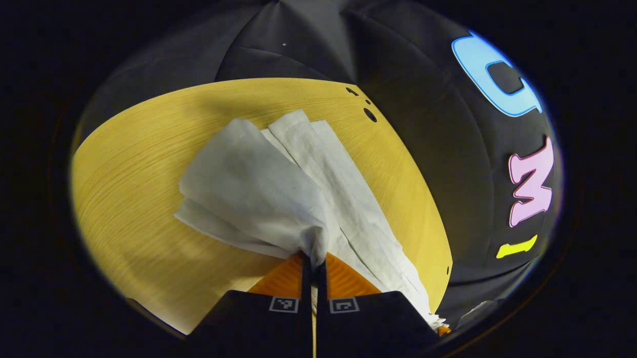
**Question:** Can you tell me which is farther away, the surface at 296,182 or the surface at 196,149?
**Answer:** the surface at 296,182

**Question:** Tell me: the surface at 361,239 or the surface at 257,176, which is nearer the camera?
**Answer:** the surface at 257,176

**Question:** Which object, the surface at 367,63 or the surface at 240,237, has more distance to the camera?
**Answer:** the surface at 367,63

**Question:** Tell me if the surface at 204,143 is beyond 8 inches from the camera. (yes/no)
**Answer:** no

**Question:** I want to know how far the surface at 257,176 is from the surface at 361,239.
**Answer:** 5.6 inches

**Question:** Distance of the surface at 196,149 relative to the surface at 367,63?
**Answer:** 20.8 inches

